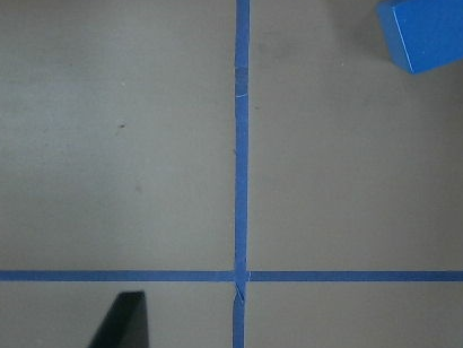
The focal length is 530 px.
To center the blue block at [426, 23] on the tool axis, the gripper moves 9.4 cm right and 9.4 cm up.
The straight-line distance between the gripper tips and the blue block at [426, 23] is 23.9 cm.
